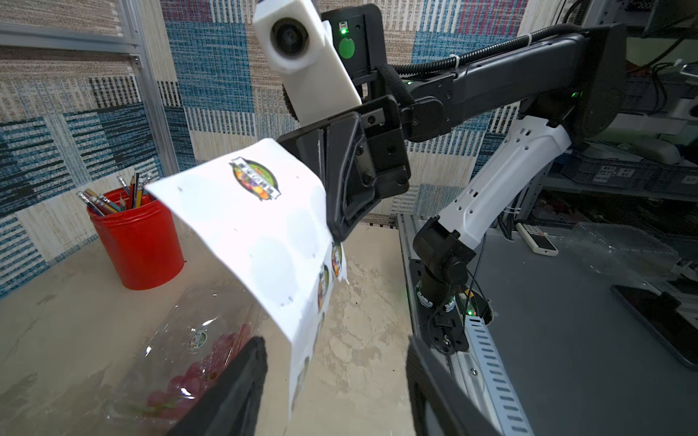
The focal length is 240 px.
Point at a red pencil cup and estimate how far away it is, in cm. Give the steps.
Pixel: (136, 233)
Endpoints: (128, 209), (150, 288)
Size in pixels = √((150 − 128)² + (288 − 209)²) = 82 px
Real size ≈ 15.0 cm
Depth = focal length × real size / size in pixels = 240 × 15.0 / 82 = 43.9 cm
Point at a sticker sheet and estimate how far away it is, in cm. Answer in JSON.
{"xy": [248, 198], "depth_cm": 8.1}
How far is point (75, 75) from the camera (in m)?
0.526
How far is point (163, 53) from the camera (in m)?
0.642
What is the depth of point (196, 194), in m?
0.068
